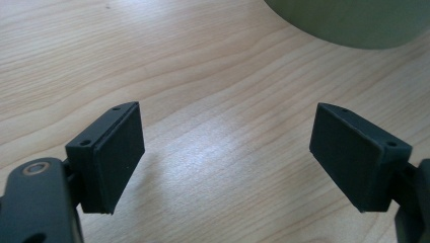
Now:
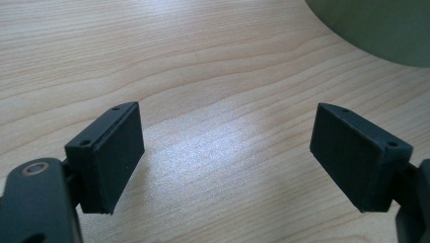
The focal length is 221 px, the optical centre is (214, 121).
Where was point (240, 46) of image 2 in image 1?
[193, 52]
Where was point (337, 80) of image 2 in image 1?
[296, 74]
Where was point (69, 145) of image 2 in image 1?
on the gripper
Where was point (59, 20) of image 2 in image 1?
[2, 51]
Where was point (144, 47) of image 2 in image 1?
[93, 67]
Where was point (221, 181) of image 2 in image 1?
[175, 198]
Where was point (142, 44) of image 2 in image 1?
[90, 64]
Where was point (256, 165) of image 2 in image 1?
[211, 176]
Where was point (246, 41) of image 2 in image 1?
[199, 46]
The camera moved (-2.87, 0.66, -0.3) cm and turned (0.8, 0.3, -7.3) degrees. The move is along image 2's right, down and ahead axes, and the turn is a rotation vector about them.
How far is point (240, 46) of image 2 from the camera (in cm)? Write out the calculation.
Same point in image 1: (193, 52)
Lens distortion: small
Without the rotation = (193, 52) rotated by (-0.8, -0.3, 7.3) degrees = (201, 53)
Disparity in x = 201 − 240 = -39 px
Pixels from centre = 201 − 214 = -13 px
Depth = (focal length × move right − pixels from centre × move ahead) / disparity = (221 × (-2.87) − (-13) × (-0.3)) / (-39) = (-634.27 − 3.9) / (-39) = -638.17 / (-39) = 16.4 cm
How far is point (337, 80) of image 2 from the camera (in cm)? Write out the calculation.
Same point in image 1: (296, 74)
Lens distortion: small
Without the rotation = (296, 74) rotated by (-0.8, -0.3, 7.3) degrees = (300, 88)
Disparity in x = 300 − 337 = -37 px
Pixels from centre = 300 − 214 = 86 px
Depth = (focal length × move right − pixels from centre × move ahead) / disparity = (221 × (-2.87) − 86 × (-0.3)) / (-37) = (-634.27 − (-25.8)) / (-37) = -608.47 / (-37) = 16.4 cm
